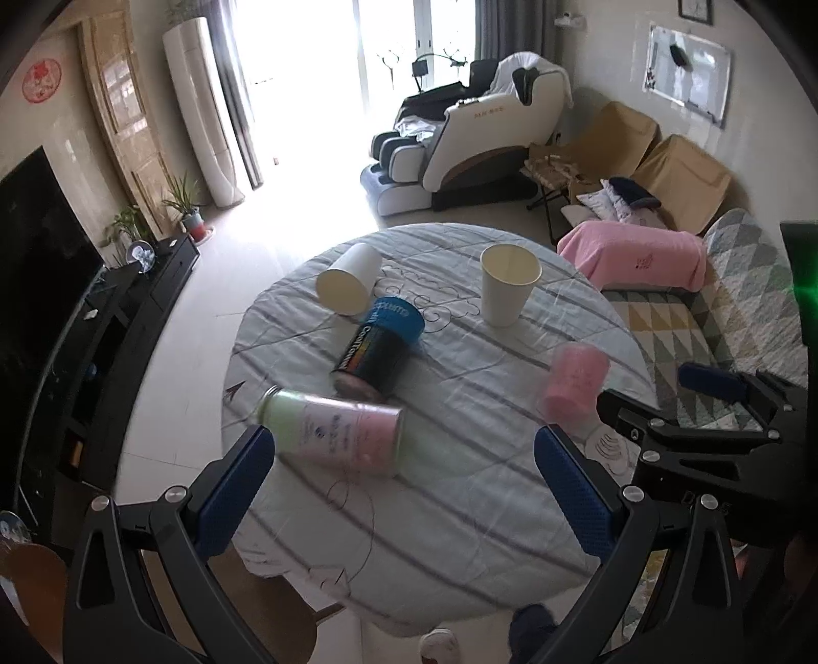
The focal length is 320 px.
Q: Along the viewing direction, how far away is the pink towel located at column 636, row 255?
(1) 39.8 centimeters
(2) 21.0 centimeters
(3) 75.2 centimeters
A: 3
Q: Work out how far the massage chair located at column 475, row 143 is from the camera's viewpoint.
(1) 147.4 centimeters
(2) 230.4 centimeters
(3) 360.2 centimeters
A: 1
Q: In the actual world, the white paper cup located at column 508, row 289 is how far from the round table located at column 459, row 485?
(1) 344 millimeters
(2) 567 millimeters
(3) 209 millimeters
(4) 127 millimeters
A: 3
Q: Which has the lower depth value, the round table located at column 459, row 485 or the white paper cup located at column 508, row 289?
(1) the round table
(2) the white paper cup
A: 1
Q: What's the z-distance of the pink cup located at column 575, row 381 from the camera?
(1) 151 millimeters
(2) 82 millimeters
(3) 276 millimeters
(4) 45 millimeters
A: 3
